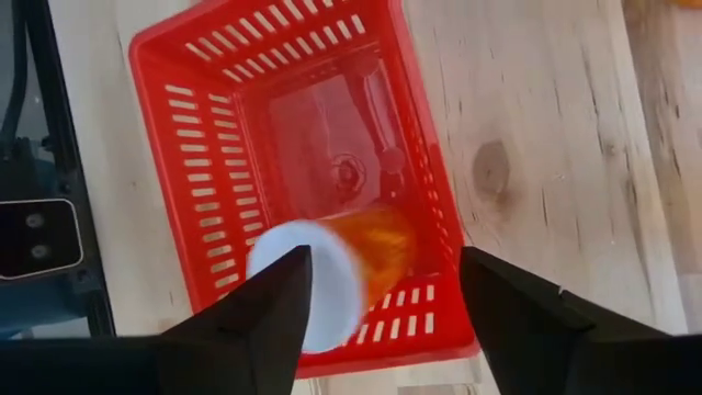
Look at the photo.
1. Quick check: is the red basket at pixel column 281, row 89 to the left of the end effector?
yep
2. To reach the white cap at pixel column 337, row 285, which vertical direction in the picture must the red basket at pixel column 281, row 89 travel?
down
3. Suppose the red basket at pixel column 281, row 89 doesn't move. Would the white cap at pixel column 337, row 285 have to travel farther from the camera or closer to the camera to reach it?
farther
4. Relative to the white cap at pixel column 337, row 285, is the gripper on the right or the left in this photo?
right
